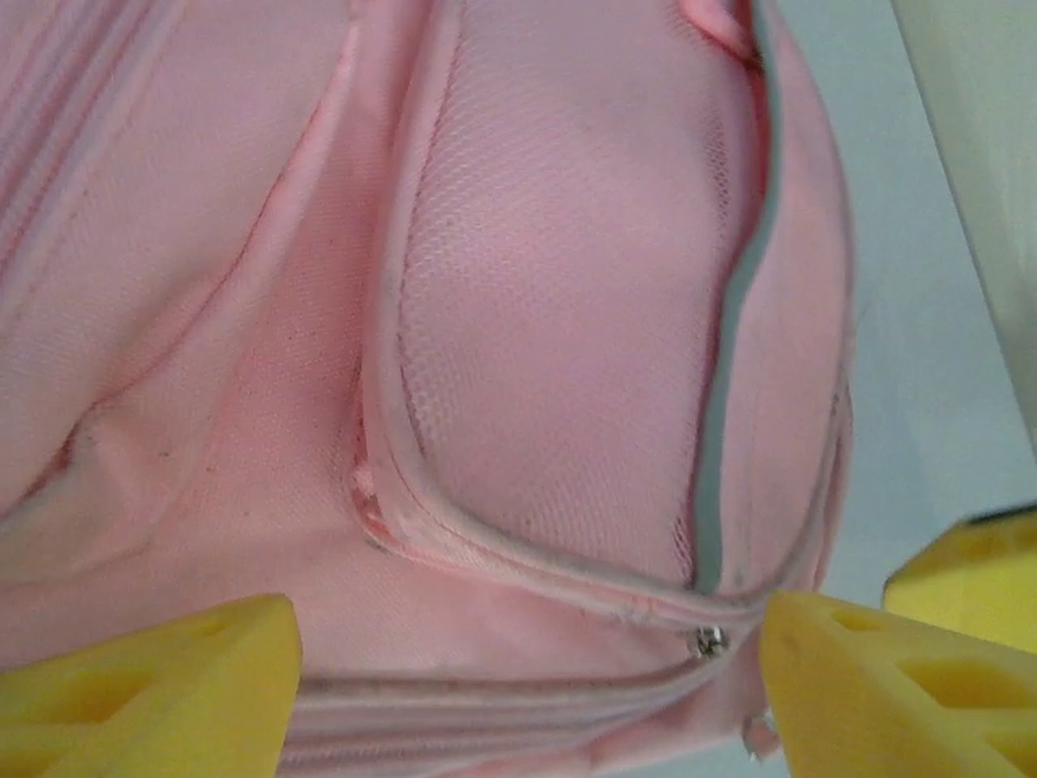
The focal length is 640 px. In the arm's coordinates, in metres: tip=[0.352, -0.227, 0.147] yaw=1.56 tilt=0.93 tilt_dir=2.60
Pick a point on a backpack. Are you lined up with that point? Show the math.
Backpack: pixel (426, 320)
Where the gripper would land, going straight down: (408, 610)
Gap right in the picture ~ -0.010 m, ignoring height (the point only appears right of the landing spot because of the viewpoint)
Gap up in the picture ~ 0.053 m
Picture right, in the arm's axes = (cos(yaw), sin(yaw)) = (cos(1.56), sin(1.56)) = (0.011, 1.000)
Picture up, in the arm's axes = (-sin(yaw), cos(yaw)) = (-1.000, 0.011)
Move = gap right * picture right + gap up * picture up = -0.010 * (0.011, 1.000) + 0.053 * (-1.000, 0.011) = (-0.053, -0.009) m
Goal = tip + move = (0.352, -0.227) + (-0.053, -0.009) = (0.299, -0.236) m
Distance to move = sqrt((-0.053)**2 + (-0.009)**2) = 0.054 m
Lined up (within 0.02 m)? 0.054 >= 0.02, so no
